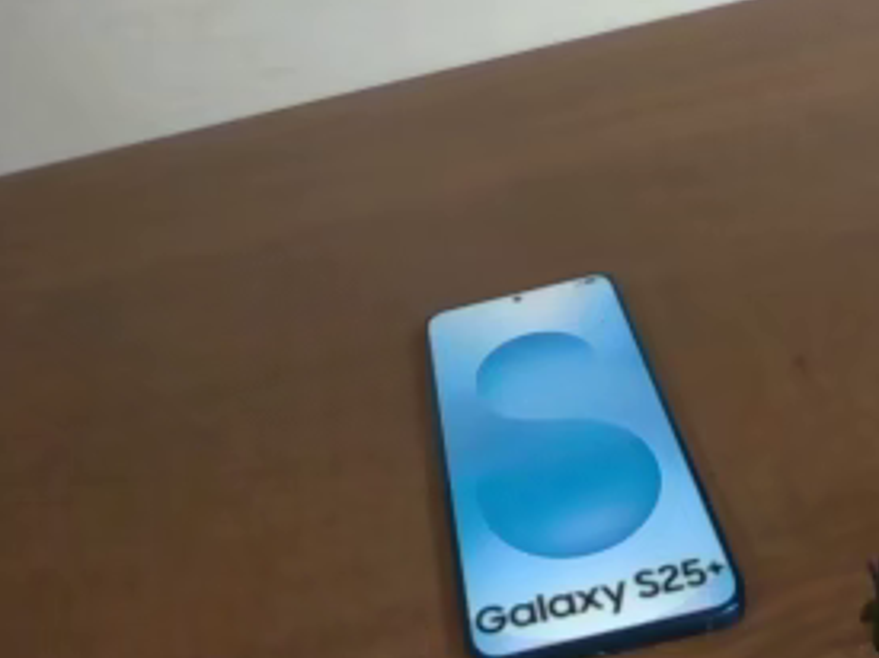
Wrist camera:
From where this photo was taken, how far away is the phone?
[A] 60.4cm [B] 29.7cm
B
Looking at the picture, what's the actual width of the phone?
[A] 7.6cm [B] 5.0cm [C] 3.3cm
A
